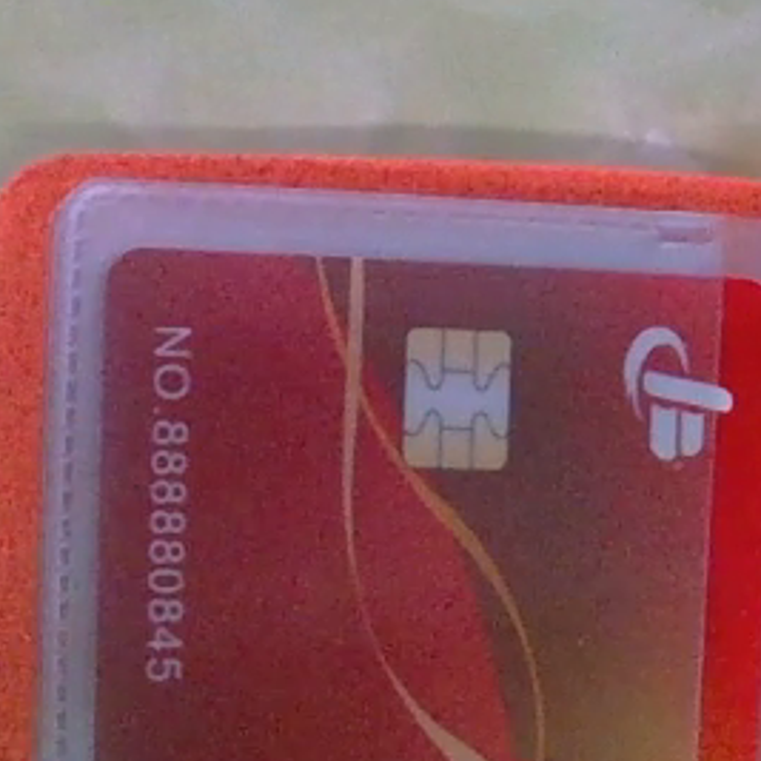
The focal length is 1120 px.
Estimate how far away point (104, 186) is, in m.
0.089
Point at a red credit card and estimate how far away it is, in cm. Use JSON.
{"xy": [434, 565], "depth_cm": 8.8}
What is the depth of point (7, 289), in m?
0.090
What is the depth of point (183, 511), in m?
0.086
